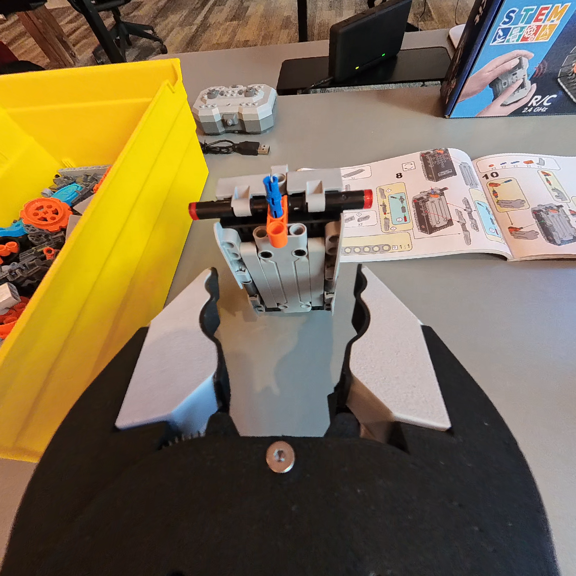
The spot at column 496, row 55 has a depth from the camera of 23.7cm.
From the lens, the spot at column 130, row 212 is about 16.1cm away.
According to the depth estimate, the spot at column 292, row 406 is 16.7cm from the camera.
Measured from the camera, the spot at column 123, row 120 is 24.7cm away.
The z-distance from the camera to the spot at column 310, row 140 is 30.2cm.
